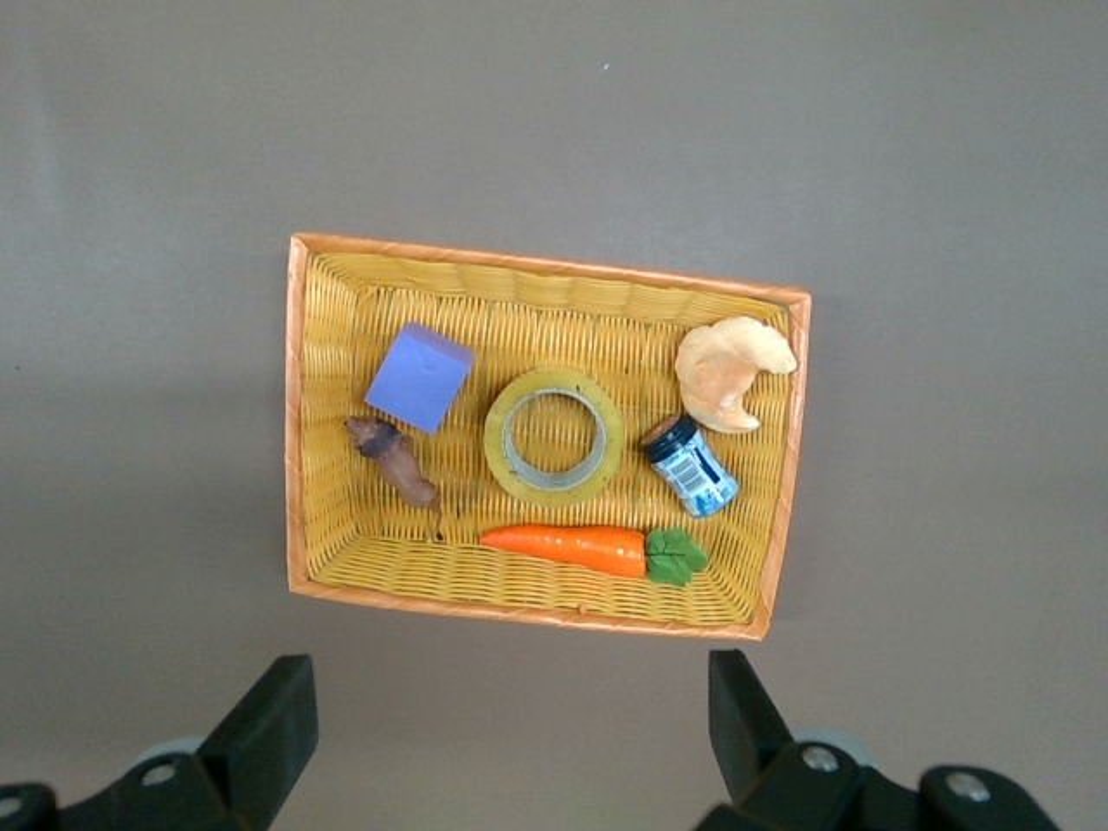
Question: If a gripper is opened to exactly fit the yellow basket at (606, 321) and then used on the tape, would the opening be too narrow or too wide?
A: too wide
B: too narrow
Answer: A

Question: Scanned at equal distance, which of the yellow basket at (606, 321) or the tape would fill fewer pixels of a time-of-flight sensor's image?
A: the yellow basket
B: the tape
Answer: B

